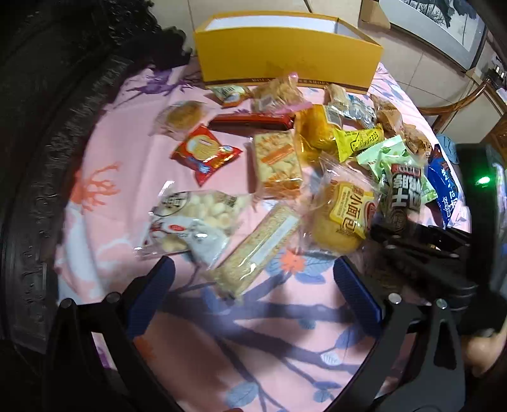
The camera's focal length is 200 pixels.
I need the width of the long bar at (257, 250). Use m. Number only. 0.029
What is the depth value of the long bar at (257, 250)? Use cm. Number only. 16.7
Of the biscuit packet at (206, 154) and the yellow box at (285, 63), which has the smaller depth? biscuit packet
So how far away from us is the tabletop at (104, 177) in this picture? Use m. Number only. 0.235
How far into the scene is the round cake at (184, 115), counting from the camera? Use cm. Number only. 25.3
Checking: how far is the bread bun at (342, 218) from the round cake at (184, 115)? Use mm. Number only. 248
